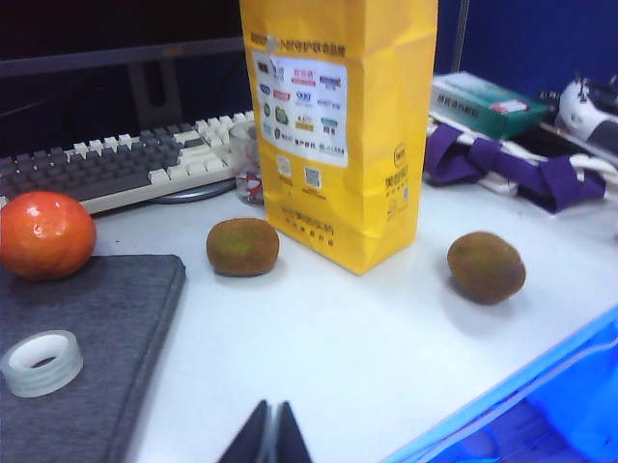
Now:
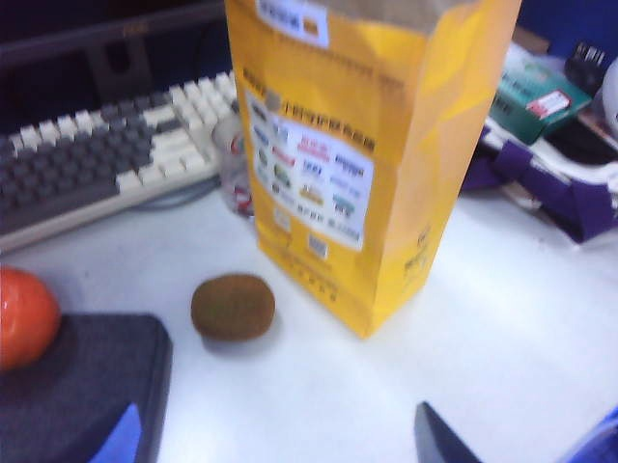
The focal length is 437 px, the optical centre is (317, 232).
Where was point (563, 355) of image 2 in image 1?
[545, 283]
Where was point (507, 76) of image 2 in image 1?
[472, 92]
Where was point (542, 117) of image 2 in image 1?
[502, 113]
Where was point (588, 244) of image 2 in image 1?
[563, 214]
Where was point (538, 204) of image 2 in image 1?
[513, 186]
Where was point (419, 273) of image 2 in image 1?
[403, 210]
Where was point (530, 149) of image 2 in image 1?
[499, 141]
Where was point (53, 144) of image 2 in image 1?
[99, 153]
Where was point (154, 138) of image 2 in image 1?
[182, 150]
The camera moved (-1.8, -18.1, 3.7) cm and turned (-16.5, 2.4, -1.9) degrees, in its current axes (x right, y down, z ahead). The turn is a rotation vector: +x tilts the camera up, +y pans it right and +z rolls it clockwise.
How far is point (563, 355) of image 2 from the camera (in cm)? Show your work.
In image 1: (545, 283)
Lens distortion: small
Corrected for the turn = (545, 283) rotated by (16.5, -2.4, 1.9) degrees = (524, 164)
Parallax in y = 164 - 355 = -191 px
Pixels from centre = 164 - 232 = -68 px
Depth = (focal length · move down - pixels from centre · move ahead) / parallax = (437 · (-18.1) - (-68) · 3.7) / (-191) = (-7909.7 - (-251.6)) / (-191) = -7658.1 / (-191) = 40.1 cm
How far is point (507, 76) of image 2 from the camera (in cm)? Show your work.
In image 1: (472, 92)
Lens distortion: small
Corrected for the turn = (472, 92) rotated by (16.5, -2.4, 1.9) degrees = (480, -56)
Parallax in y = -56 - 76 = -132 px
Pixels from centre = -56 - 232 = -288 px
Depth = (focal length · move down - pixels from centre · move ahead) / parallax = (437 · (-18.1) - (-288) · 3.7) / (-132) = (-7909.7 - (-1065.6)) / (-132) = -6844.1 / (-132) = 51.8 cm
